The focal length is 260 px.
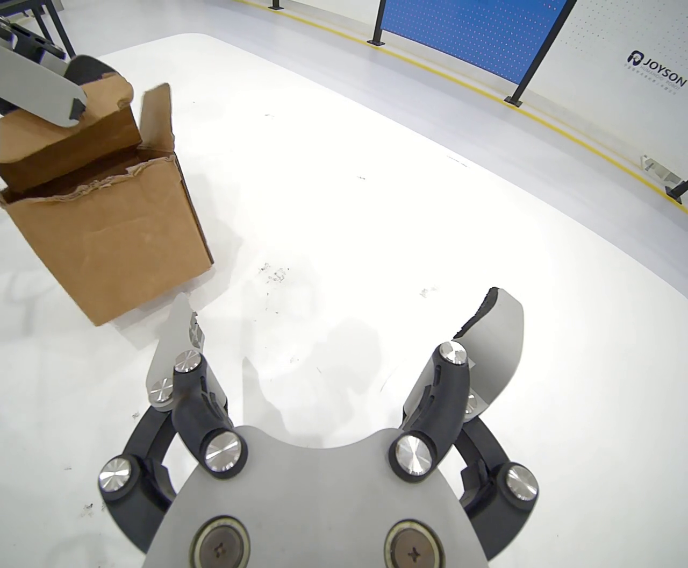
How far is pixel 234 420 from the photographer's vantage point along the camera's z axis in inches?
6.68

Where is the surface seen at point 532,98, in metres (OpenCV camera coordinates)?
(1.633, -1.443, 1.902)

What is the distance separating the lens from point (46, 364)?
0.176 metres

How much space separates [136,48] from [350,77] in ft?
6.302

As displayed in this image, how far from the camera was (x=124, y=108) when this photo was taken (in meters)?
0.138

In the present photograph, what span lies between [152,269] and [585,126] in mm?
2867

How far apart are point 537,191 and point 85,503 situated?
1.966 meters

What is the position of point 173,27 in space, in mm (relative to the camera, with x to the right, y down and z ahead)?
(-1389, -2285, 2183)

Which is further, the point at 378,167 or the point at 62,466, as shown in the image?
the point at 378,167

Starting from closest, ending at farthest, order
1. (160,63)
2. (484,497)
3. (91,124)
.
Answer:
(484,497), (91,124), (160,63)

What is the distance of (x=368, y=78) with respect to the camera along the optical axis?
1.953 m

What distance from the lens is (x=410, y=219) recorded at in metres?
0.279

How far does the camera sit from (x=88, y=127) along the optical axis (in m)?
0.132

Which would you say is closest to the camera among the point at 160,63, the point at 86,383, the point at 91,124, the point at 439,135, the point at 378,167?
the point at 91,124

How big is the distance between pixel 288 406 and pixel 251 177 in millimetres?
238

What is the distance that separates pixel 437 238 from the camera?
0.881 feet

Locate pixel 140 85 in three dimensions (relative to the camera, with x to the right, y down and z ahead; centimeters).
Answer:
(-29.3, -30.4, 38.8)

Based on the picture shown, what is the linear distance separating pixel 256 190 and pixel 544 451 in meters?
0.338

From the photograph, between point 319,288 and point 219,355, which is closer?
point 219,355

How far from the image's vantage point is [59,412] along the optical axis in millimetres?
162

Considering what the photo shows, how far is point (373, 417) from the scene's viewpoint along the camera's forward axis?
177mm

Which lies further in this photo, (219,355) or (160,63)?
(160,63)

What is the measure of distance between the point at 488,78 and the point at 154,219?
2853mm
